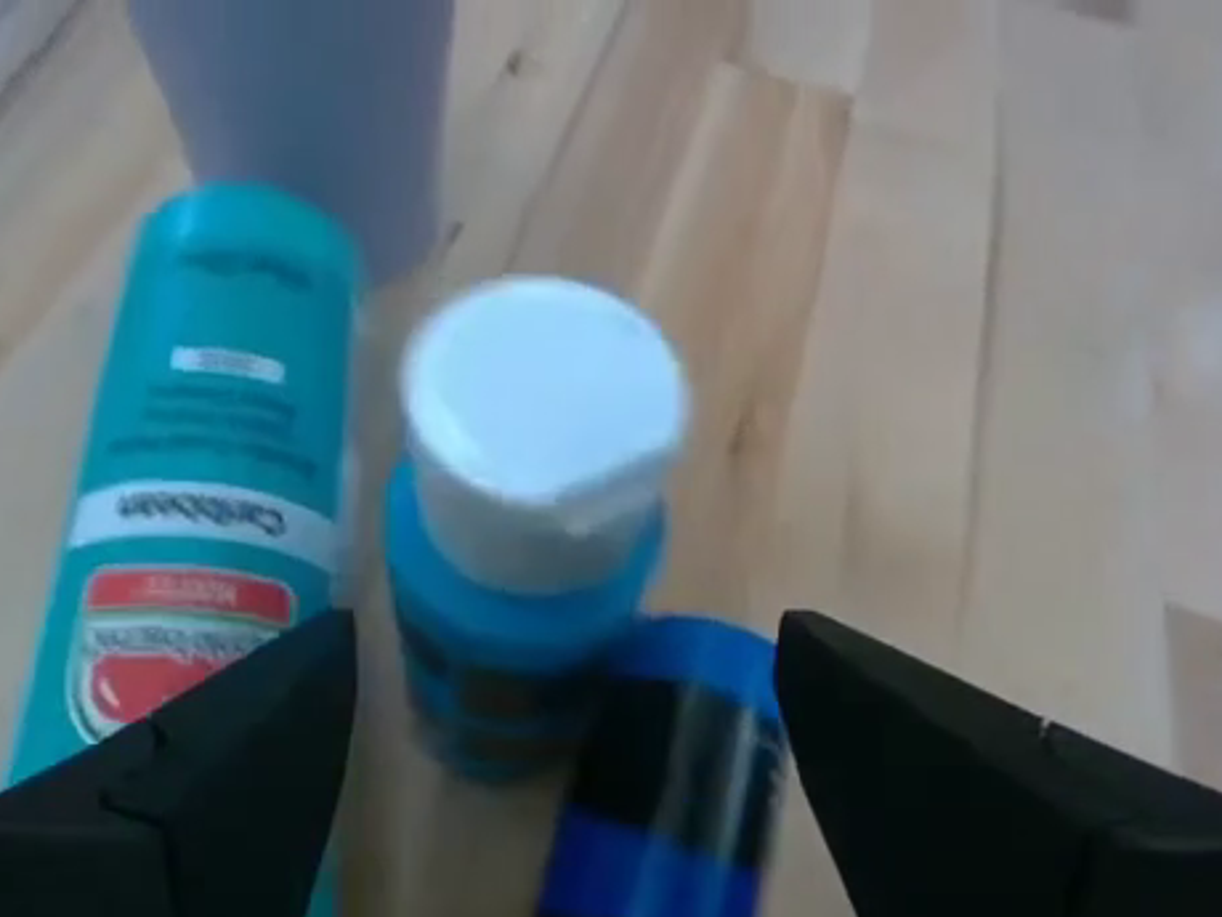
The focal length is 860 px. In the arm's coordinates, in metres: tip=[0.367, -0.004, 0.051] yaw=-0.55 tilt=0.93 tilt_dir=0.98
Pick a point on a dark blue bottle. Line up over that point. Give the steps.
Dark blue bottle: pixel (657, 796)
Where the gripper would land: (587, 637)
Gap right in the picture ≈ 0.014 m
Gap up in the picture ≈ -0.013 m
Picture right, in the arm's axes = (cos(yaw), sin(yaw)) = (cos(-0.55), sin(-0.55)) = (0.853, -0.523)
Picture up, in the arm's axes = (-sin(yaw), cos(yaw)) = (0.523, 0.853)
Move = gap right × picture right + gap up × picture up = 0.014 × (0.853, -0.523) + (-0.013) × (0.523, 0.853) = (0.005, -0.018) m
New position = tip + move = (0.367, -0.004) + (0.005, -0.018) = (0.372, -0.022) m
Distance to move = √(0.005² + (-0.018)²) = 0.019 m
Already lined up (within 0.02 m)? 0.019 < 0.02, so yes
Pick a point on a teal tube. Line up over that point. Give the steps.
Teal tube: pixel (197, 543)
Where the gripper would land: (587, 637)
Gap right in the picture ≈ -0.055 m
Gap up in the picture ≈ 0.018 m
Picture right, in the arm's axes = (cos(yaw), sin(yaw)) = (cos(-0.55), sin(-0.55)) = (0.853, -0.523)
Picture up, in the arm's axes = (-sin(yaw), cos(yaw)) = (0.523, 0.853)
Move = gap right × picture right + gap up × picture up = -0.055 × (0.853, -0.523) + 0.018 × (0.523, 0.853) = (-0.038, 0.044) m
New position = tip + move = (0.367, -0.004) + (-0.038, 0.044) = (0.329, 0.040) m
Distance to move = √((-0.038)² + 0.044²) = 0.058 m
Already lined up (within 0.02 m)? 0.058 ≥ 0.02, so no
